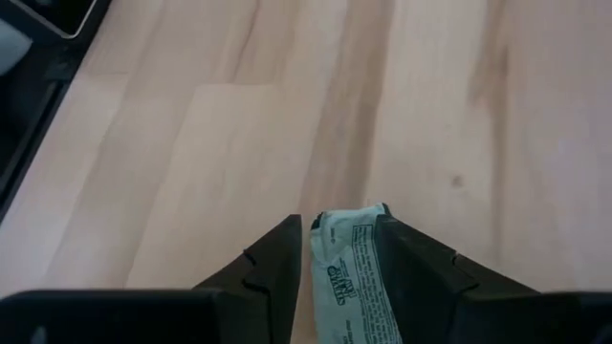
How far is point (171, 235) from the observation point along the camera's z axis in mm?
132

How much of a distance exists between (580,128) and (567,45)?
3.5cm

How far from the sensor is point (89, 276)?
0.137 meters

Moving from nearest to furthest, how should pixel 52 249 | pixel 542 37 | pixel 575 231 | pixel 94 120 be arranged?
pixel 575 231
pixel 542 37
pixel 52 249
pixel 94 120

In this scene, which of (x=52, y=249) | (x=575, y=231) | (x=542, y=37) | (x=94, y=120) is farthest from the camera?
(x=94, y=120)

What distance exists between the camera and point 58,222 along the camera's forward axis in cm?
15.1

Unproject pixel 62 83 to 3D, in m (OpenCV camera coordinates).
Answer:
(-0.147, -0.054, 0.185)

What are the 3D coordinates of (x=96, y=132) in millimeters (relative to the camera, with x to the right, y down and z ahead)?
(-113, -22, 165)

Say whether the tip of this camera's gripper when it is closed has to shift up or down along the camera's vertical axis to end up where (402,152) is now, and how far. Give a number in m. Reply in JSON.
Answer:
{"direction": "up", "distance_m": 0.027}

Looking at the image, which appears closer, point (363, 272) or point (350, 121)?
point (363, 272)

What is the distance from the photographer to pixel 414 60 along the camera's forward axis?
0.425 ft

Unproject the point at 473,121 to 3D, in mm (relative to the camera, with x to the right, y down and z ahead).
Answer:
(62, -19, 115)

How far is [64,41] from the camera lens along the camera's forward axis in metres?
0.179

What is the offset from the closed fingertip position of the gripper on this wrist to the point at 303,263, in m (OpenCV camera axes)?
(-0.012, 0.014, 0.005)

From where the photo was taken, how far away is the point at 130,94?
16.7 centimetres

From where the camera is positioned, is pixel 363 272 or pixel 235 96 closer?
pixel 363 272

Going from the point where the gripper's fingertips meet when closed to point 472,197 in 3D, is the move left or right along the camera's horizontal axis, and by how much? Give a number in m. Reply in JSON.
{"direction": "right", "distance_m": 0.047}

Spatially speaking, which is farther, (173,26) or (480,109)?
(173,26)

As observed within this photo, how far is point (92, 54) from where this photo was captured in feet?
0.614

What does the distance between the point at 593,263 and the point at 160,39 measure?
8.48 inches

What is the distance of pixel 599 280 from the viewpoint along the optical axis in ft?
0.298

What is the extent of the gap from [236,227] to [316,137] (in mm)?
50

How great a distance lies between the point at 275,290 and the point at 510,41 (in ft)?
0.424

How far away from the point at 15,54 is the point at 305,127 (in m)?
0.202

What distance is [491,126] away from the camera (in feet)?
0.370

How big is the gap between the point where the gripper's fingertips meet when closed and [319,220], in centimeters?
0.6

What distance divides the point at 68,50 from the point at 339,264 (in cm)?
20.7
